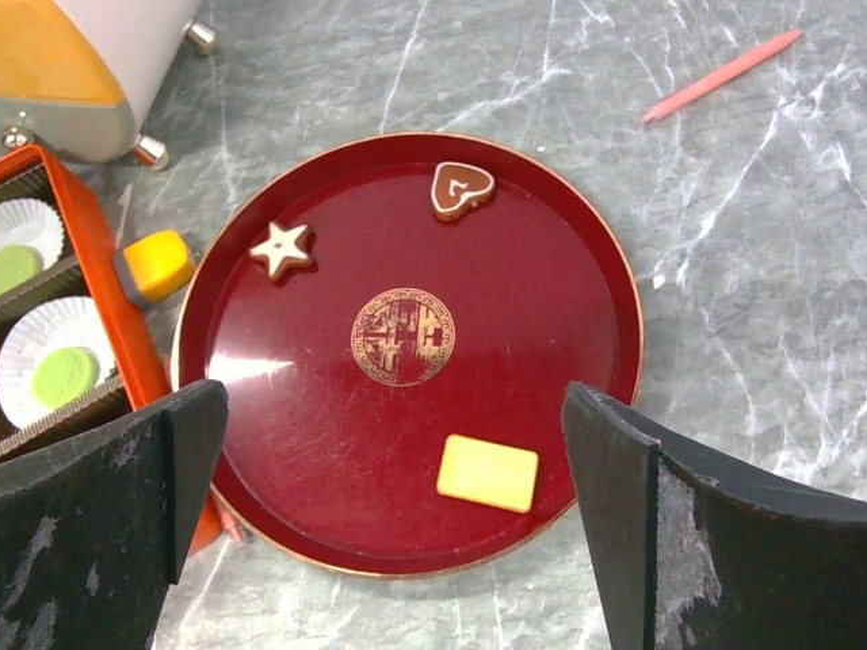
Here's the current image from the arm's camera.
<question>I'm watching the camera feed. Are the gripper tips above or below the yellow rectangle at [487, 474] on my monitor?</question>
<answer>The gripper tips appear above the yellow rectangle at [487, 474] in the image.</answer>
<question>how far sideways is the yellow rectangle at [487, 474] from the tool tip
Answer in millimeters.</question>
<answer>Probably 47 millimeters to the right.</answer>
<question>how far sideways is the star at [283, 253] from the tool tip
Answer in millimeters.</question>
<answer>Probably 90 millimeters to the left.</answer>
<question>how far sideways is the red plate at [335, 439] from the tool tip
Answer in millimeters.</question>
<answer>Probably 46 millimeters to the left.</answer>
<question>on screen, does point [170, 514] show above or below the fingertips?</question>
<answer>In the image, point [170, 514] is below the fingertips.</answer>
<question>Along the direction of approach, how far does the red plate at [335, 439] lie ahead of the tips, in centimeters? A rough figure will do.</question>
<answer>Roughly 10 centimeters.</answer>
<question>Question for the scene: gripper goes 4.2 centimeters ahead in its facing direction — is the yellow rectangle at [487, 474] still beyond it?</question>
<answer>yes</answer>
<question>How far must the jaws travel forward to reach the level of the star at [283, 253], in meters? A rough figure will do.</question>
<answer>The star at [283, 253]: 0.23 meters.</answer>
